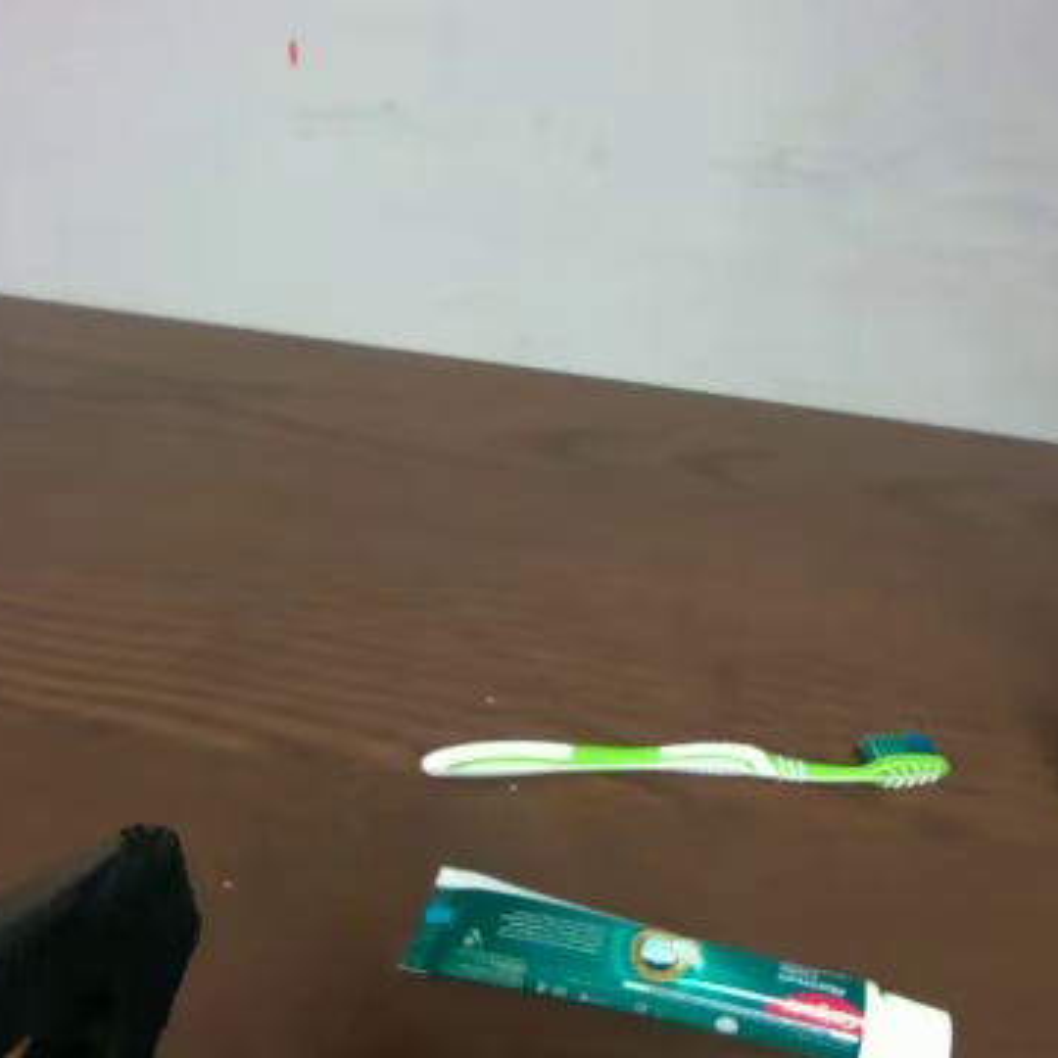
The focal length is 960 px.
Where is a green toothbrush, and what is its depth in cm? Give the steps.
Pixel: (897, 759)
Endpoints: (424, 761), (944, 761)
Span in the image = 944 - 424 = 520 px
Actual span ≈ 18.8 cm
Depth = focal length · actual span / span in the image = 960 · 18.8 / 520 = 34.7 cm
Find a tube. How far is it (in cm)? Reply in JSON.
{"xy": [506, 938], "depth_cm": 26.0}
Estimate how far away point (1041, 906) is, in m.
0.306
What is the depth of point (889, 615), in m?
0.434
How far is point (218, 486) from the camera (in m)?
0.450
